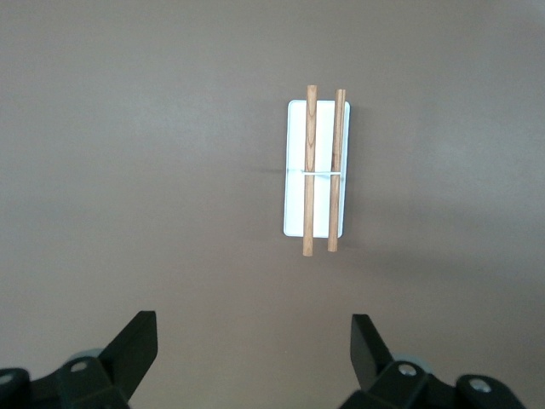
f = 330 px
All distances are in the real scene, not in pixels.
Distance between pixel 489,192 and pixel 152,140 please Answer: 23.9 in.
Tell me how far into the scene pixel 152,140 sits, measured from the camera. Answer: 23.7 in.
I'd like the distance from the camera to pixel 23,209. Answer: 25.0 in.
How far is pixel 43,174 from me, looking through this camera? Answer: 24.5 in.
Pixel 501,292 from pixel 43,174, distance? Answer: 34.7 in.
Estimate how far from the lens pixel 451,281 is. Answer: 23.5 in.
